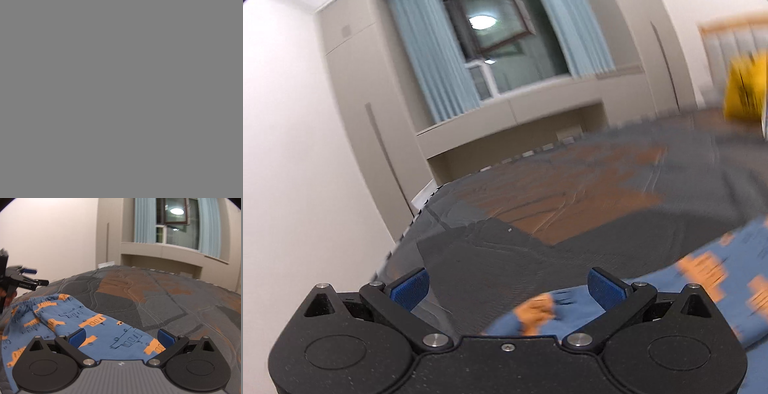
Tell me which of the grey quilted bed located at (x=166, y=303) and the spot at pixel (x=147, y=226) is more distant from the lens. the spot at pixel (x=147, y=226)
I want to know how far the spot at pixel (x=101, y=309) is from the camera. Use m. 0.377 meters
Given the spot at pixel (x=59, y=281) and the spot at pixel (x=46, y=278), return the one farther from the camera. the spot at pixel (x=46, y=278)
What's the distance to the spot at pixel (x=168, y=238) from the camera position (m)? 1.923 meters
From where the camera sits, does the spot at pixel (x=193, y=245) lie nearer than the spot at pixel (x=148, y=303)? no
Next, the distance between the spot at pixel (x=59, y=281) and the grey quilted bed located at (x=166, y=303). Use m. 0.671 meters
